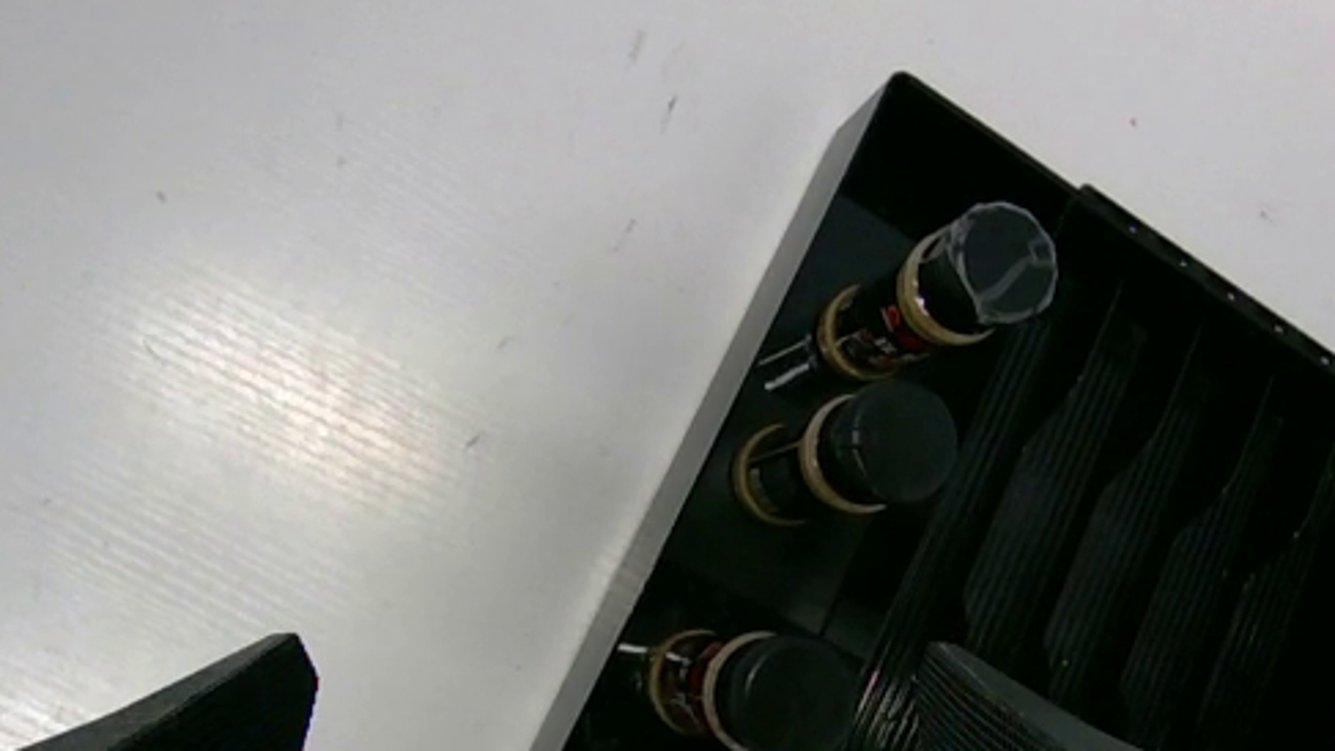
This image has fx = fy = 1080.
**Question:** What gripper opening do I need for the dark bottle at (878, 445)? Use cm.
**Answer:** 3.8 cm or so.

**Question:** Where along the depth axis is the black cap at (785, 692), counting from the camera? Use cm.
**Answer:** Around 31.4 cm.

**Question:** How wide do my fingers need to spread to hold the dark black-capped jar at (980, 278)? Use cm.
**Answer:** The dark black-capped jar at (980, 278): about 3.5 cm.

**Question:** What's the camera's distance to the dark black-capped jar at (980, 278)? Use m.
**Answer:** I'd estimate 0.340 m.

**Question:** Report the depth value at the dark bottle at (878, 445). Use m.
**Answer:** 0.330 m, roughly.

